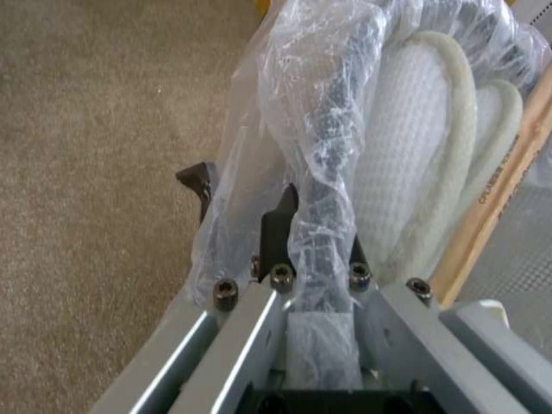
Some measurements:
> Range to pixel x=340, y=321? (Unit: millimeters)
86 millimeters
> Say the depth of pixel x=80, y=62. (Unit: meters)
0.437 meters
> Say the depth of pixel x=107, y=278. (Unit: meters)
0.335 meters
